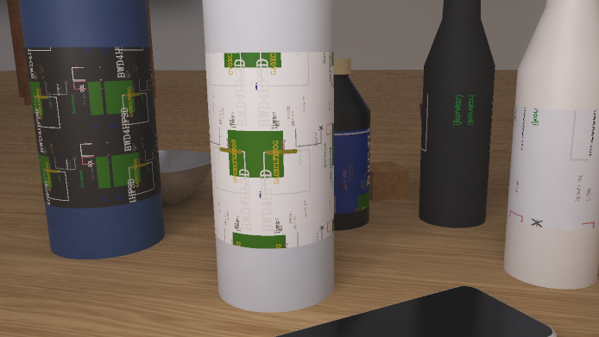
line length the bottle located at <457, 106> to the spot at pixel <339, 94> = 10 cm
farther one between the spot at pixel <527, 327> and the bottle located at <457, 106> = the bottle located at <457, 106>
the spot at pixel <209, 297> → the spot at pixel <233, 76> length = 14 cm
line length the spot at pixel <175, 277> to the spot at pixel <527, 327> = 23 cm
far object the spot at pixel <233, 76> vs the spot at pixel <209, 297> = the spot at pixel <209, 297>
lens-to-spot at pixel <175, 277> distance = 37 cm
